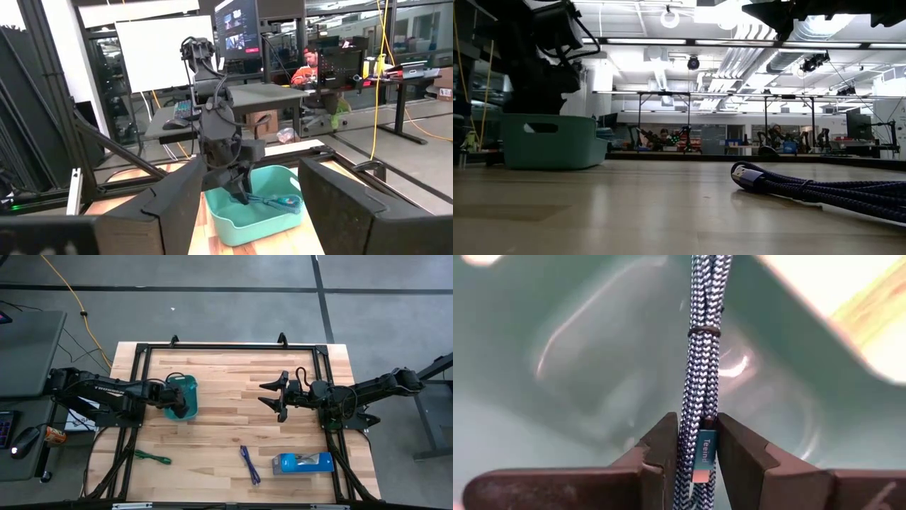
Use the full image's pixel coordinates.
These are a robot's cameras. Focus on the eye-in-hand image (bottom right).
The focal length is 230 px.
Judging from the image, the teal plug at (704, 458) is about 2.2 cm long.
